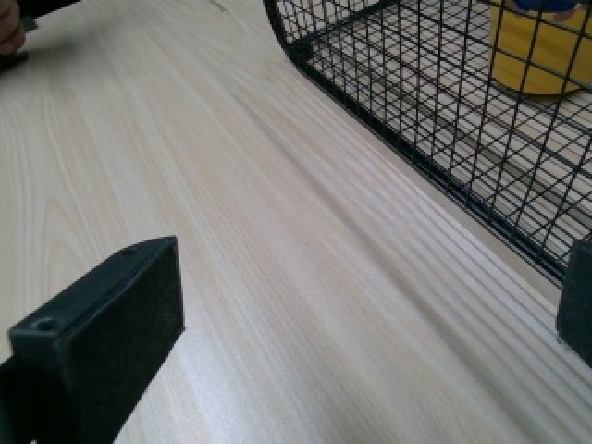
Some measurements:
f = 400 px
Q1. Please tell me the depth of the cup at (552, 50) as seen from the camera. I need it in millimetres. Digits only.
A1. 190

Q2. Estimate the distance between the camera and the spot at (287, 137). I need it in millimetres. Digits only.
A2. 252

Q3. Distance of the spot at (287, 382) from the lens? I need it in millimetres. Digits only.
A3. 158

